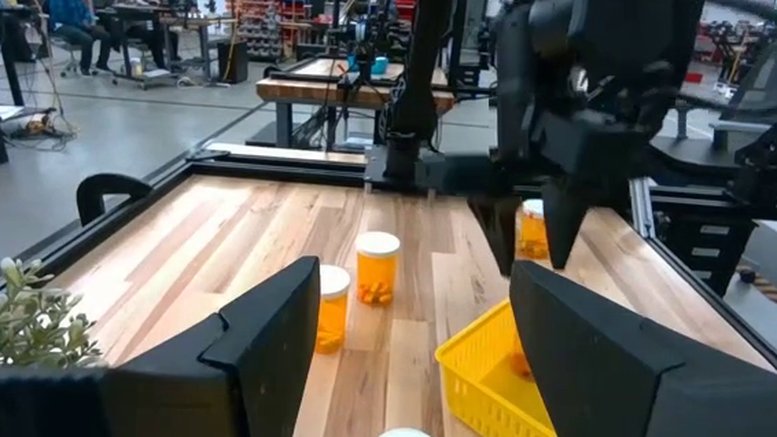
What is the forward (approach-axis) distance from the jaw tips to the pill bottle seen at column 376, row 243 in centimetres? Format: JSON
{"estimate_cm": 31.4}
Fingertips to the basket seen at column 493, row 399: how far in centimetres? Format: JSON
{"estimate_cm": 22.4}
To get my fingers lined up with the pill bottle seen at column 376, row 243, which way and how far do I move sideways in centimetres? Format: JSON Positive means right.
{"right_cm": -1.6}
